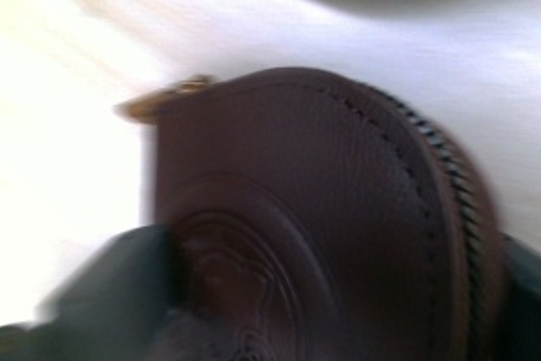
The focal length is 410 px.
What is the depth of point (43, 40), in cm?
13.8
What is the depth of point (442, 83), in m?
0.095
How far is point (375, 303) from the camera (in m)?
0.071
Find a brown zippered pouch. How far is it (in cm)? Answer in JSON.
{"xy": [324, 206], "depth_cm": 7.2}
